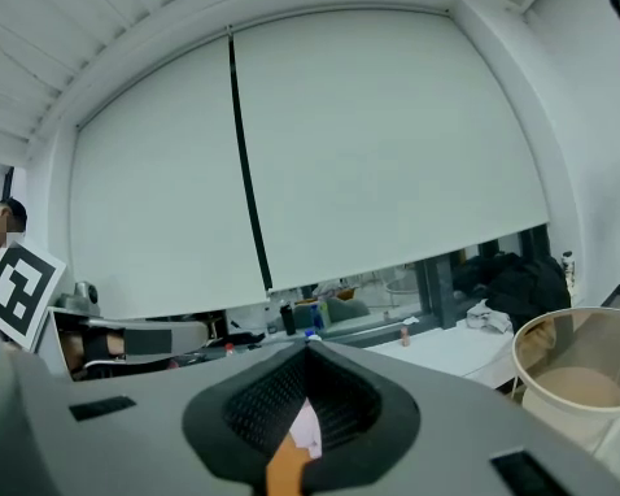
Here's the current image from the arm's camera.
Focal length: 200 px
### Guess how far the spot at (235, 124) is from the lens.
Seen from the camera, the spot at (235, 124) lies at a depth of 83.8 centimeters.

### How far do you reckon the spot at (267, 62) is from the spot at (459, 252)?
The distance from the spot at (267, 62) to the spot at (459, 252) is 164.7 centimeters.

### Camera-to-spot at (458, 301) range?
The z-distance from the camera to the spot at (458, 301) is 92.4 centimeters.

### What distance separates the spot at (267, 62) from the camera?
The distance from the camera to the spot at (267, 62) is 82.9 centimeters.

